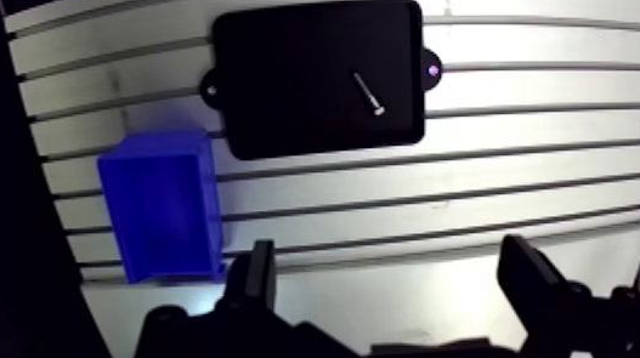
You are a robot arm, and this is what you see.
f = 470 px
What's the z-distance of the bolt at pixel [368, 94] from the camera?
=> about 0.454 m
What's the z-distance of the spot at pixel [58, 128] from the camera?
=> about 0.461 m
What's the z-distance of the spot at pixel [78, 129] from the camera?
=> about 0.464 m
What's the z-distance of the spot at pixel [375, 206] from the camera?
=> about 0.528 m
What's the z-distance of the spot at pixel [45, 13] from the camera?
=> about 0.407 m
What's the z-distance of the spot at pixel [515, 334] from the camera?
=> about 0.616 m
